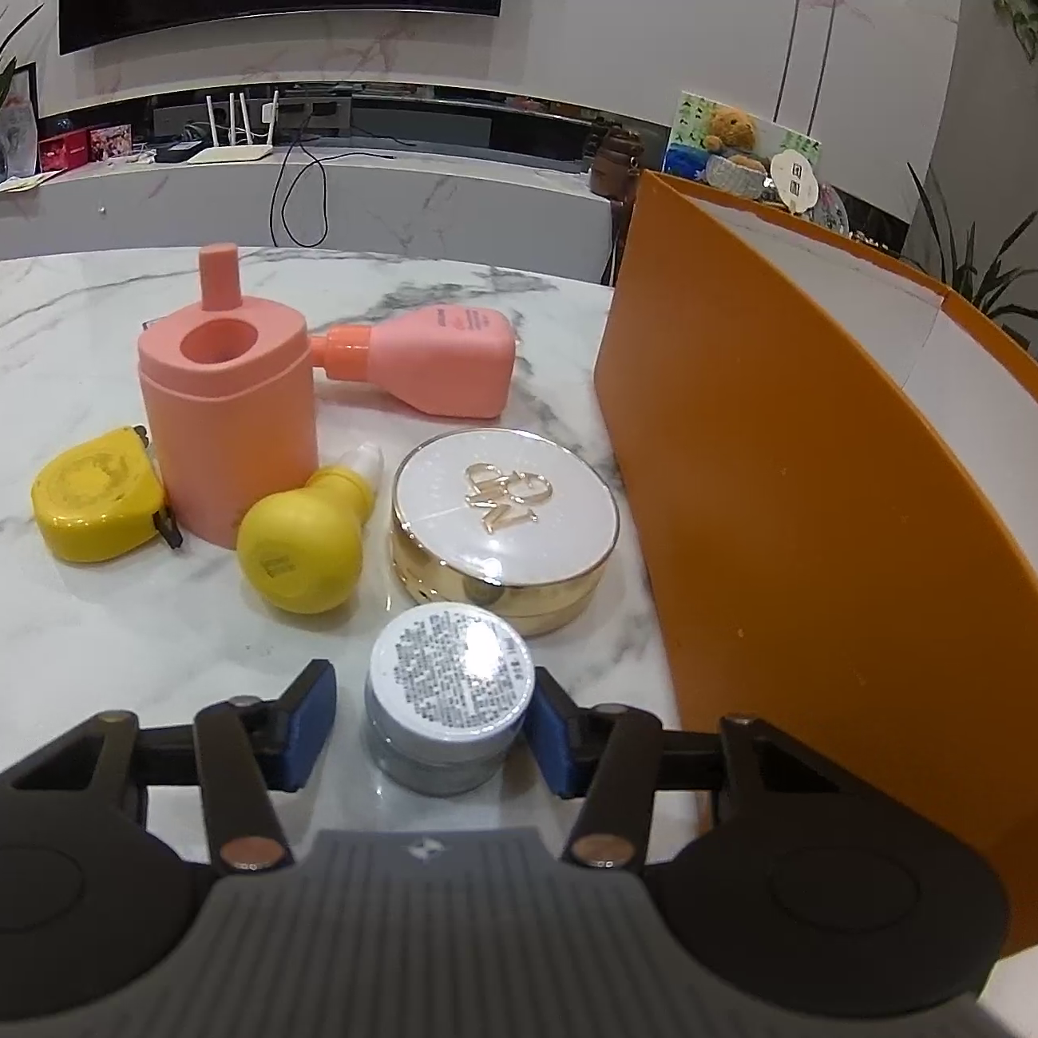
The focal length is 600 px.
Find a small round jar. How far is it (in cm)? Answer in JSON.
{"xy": [508, 524], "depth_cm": 16.4}
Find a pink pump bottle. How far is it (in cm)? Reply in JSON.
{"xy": [445, 358], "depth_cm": 24.0}
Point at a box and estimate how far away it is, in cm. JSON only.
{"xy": [69, 149], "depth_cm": 124.5}
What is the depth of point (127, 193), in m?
1.18
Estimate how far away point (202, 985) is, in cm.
3.6
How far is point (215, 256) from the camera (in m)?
0.15
